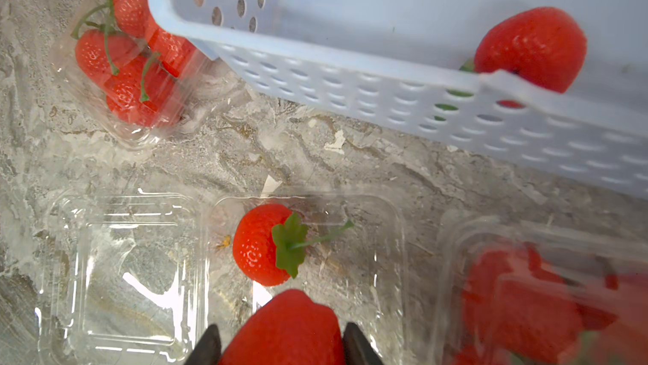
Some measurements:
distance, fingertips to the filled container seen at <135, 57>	0.17 metres
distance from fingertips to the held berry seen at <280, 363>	0.02 metres
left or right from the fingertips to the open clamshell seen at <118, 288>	left
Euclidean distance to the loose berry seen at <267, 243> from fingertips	0.05 metres
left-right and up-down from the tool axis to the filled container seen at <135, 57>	left 0.09 metres, then up 0.07 metres
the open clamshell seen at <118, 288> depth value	0.20 metres
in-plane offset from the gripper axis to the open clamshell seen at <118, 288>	left 0.12 metres, then down 0.07 metres
